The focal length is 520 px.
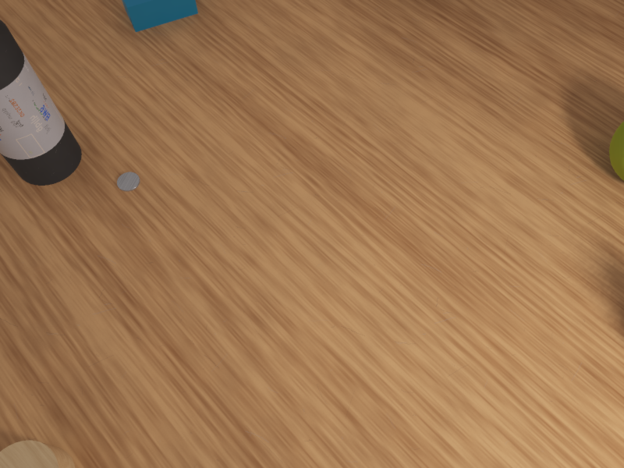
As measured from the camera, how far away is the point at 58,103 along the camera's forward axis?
524 millimetres

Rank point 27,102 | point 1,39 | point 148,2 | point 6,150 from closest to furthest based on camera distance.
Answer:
point 1,39
point 27,102
point 6,150
point 148,2

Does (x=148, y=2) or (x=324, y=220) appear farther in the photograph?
(x=148, y=2)

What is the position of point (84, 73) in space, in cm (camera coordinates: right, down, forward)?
(-23.8, -16.8, 54.4)

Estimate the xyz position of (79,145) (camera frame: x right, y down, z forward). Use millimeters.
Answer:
(-222, -84, 496)

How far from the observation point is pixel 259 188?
47.9 cm

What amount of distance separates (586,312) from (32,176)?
0.490 metres

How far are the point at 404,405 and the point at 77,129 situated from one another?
396mm

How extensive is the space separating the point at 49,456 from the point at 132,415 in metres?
0.059

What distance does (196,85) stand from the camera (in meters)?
0.538

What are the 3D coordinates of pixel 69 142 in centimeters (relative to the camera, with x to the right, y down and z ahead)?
(-21.8, -8.3, 46.8)

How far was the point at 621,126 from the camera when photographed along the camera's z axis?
1.522 feet

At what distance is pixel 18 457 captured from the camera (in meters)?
0.342

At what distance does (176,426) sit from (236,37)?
40.5cm

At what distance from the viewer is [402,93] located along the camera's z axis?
1.761 feet

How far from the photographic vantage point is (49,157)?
45.2cm

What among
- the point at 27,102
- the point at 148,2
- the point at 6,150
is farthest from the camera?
the point at 148,2

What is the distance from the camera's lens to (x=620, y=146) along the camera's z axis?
455mm

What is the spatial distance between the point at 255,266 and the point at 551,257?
255 mm

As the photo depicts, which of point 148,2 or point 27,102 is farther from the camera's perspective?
point 148,2

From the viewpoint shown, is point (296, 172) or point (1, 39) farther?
point (296, 172)

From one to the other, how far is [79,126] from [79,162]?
0.045m

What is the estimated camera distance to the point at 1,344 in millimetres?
407
